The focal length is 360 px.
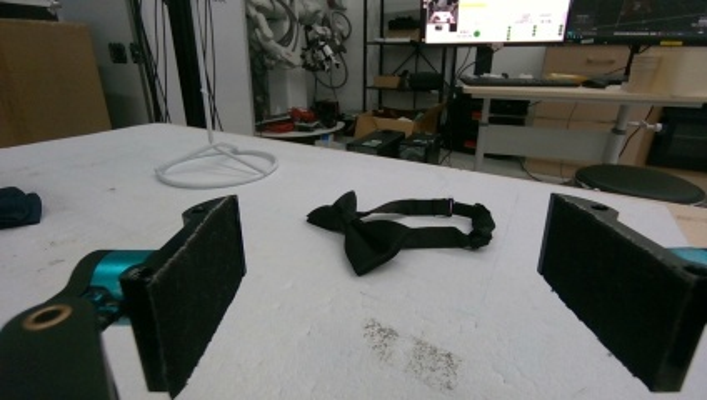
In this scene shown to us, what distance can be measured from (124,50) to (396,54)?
7.324 feet

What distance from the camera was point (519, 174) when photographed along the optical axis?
247.5 cm

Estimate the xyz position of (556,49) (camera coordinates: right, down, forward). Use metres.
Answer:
(1.220, -0.904, 2.171)

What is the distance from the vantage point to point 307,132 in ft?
10.038

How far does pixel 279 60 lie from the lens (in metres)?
2.921

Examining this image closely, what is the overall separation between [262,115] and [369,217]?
295.6cm

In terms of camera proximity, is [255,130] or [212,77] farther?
[255,130]

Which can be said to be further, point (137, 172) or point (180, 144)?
point (180, 144)

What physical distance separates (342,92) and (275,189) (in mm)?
3475

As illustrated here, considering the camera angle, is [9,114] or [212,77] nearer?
[9,114]

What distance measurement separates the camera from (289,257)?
10.02 inches

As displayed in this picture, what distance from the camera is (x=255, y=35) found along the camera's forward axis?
9.082 feet

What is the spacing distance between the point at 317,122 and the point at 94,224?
2.953 m

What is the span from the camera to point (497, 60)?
2.958 metres

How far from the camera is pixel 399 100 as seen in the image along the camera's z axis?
3.470 m

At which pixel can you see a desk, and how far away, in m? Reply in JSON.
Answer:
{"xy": [574, 92], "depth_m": 1.270}

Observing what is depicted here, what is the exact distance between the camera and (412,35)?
10.201 feet

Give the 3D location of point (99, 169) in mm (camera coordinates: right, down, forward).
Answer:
(-309, -36, 436)
